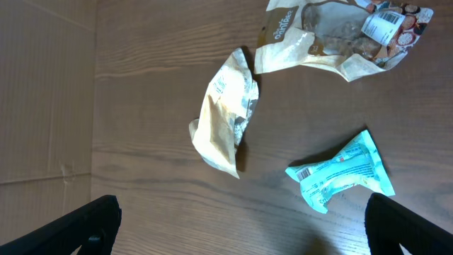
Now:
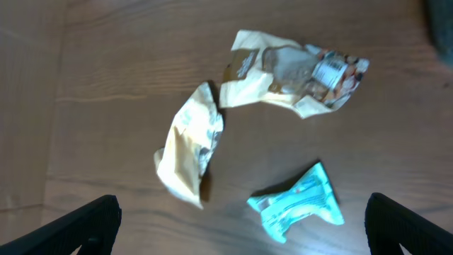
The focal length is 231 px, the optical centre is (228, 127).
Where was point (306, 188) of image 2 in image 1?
[351, 156]
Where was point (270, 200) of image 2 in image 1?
[310, 169]
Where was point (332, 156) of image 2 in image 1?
[382, 121]
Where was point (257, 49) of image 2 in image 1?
[296, 7]
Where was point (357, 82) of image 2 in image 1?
[417, 36]
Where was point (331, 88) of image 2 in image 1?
[384, 44]
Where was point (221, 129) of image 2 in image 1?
[256, 98]
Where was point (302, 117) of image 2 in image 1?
[347, 80]
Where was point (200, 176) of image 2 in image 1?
[236, 146]
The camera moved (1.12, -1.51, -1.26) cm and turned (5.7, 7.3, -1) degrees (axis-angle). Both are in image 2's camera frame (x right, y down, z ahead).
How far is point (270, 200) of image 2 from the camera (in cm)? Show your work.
Same point in image 1: (310, 169)
Lens distortion: small
With the camera's turn undone = (310, 169) rotated by (-5.7, -7.3, 1) degrees = (279, 192)
Parallax in x = 279 - 270 = 9 px, too small to triangulate
Depth: about 33.9 cm
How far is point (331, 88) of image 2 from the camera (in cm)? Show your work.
Same point in image 1: (384, 44)
Lens distortion: small
With the camera's turn undone = (384, 44) rotated by (-5.7, -7.3, 1) degrees = (342, 76)
Parallax in y = 76 - 88 = -12 px
Pixels from centre = 76 - 127 = -51 px
Depth = (focal length * move down - pixels from centre * move ahead) / parallax = (231 * (-1.51) - (-51) * (-1.26)) / (-12) = (-348.81 - 64.26) / (-12) = -413.07 / (-12) = 34.4 cm
